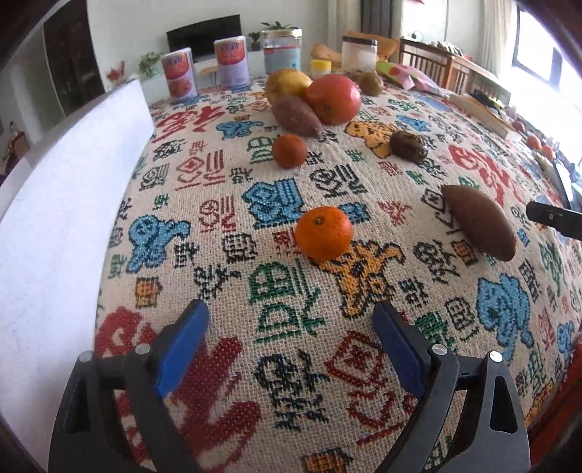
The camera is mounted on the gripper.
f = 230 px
<question>Someone meant to say 'the left one' of the brown sweet potato and the smaller tangerine @ (290, 150), as the camera sees them, but said 'the right one' by mistake. Which did they intend, the brown sweet potato or the smaller tangerine @ (290, 150)?</question>
<answer>the smaller tangerine</answer>
<question>If I stand where the camera is, which way do I move my hand to go from the red fruit @ (333, 99) to the brown sweet potato, left or right?</question>
<answer>right</answer>
<question>If an editor dragged the two together until they overlapped, respecting occlusion by depth, which of the dark round fruit @ (408, 145) or the brown sweet potato would get covered?</question>
<answer>the dark round fruit</answer>
<question>Does the dark round fruit @ (408, 145) lie within pixel columns width / 2 to width?</question>
<answer>yes</answer>
